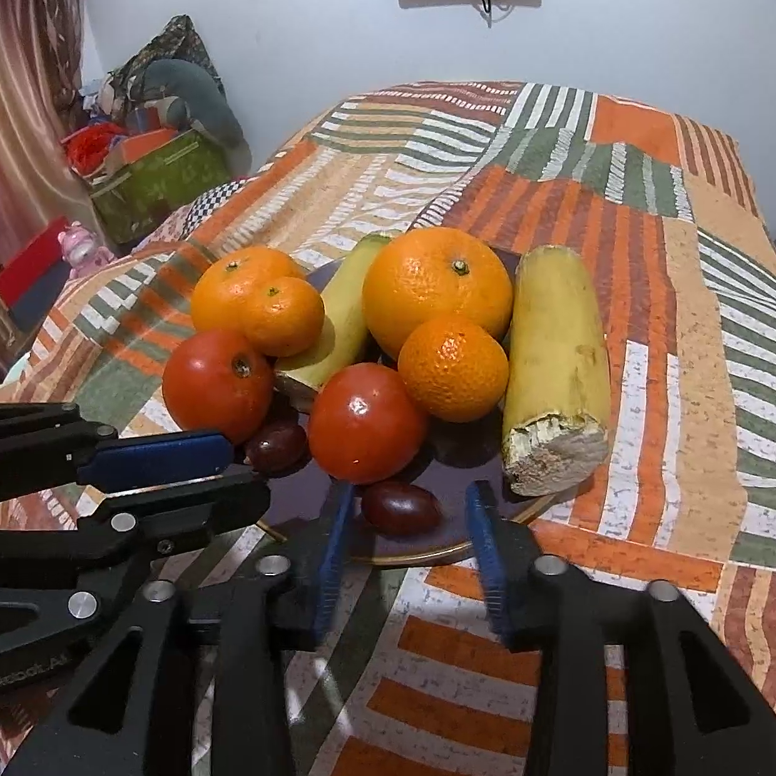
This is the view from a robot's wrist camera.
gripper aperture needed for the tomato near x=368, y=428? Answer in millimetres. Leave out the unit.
42
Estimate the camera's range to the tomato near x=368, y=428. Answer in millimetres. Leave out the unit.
128
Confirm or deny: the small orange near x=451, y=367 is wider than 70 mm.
nope
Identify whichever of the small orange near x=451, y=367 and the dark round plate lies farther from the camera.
dark round plate
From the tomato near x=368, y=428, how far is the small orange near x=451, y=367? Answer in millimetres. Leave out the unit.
34
